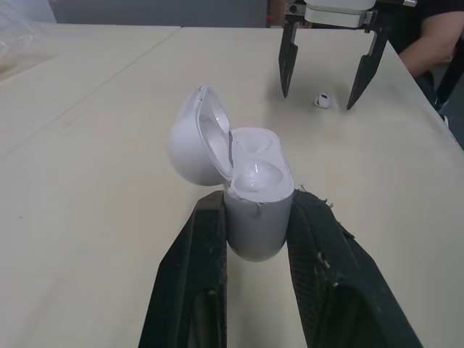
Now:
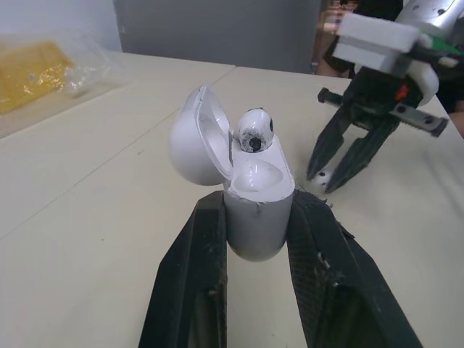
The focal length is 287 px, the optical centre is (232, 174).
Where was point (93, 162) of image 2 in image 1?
[15, 141]
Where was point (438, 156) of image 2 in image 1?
[389, 94]
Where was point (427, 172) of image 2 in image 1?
[378, 111]
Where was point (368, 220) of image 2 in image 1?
[317, 164]
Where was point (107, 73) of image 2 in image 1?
[31, 44]
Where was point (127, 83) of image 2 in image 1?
[59, 55]
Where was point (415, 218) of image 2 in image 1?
[365, 157]
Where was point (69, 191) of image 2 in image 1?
out of view
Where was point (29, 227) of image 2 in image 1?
out of view
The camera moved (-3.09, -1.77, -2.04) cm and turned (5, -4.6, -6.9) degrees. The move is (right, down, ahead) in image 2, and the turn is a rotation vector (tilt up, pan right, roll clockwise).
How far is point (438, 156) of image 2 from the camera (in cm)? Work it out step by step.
Same point in image 1: (389, 94)
Lens distortion: small
With the camera's turn undone = (389, 94) rotated by (-5, 4.6, 6.9) degrees = (425, 138)
Parallax in y = 138 − 156 = -18 px
Pixels from centre = 138 − 174 = -36 px
Depth = (focal length × move down − pixels from centre × move ahead) ÷ parallax = (287 × (-1.77) − (-36) × (-2.04)) ÷ (-18) = (-507.99 − 73.44) ÷ (-18) = -581.43 ÷ (-18) = 32.3 cm
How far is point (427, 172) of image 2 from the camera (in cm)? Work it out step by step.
Same point in image 1: (378, 111)
Lens distortion: small
With the camera's turn undone = (378, 111) rotated by (-5, 4.6, 6.9) degrees = (411, 154)
Parallax in y = 154 − 172 = -18 px
Pixels from centre = 154 − 174 = -20 px
Depth = (focal length × move down − pixels from centre × move ahead) ÷ parallax = (287 × (-1.77) − (-20) × (-2.04)) ÷ (-18) = (-507.99 − 40.8) ÷ (-18) = -548.79 ÷ (-18) = 30.5 cm
